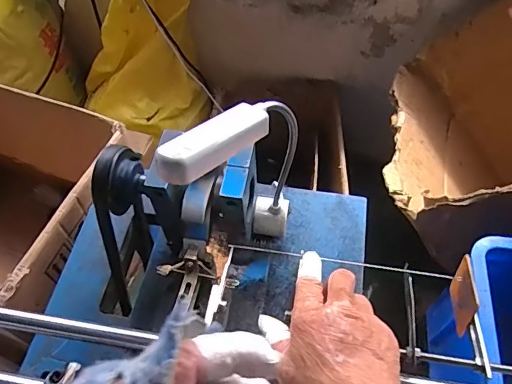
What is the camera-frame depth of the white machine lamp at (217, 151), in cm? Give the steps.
Opposite edges: (154, 159), (293, 159)
True size across the view ≈ 11.1 cm
Size in the image = 293 - 154 = 139 px
Focal length ≈ 440 px
Depth = focal length × true size / size in the image = 440 × 11.1 / 139 = 35.1 cm
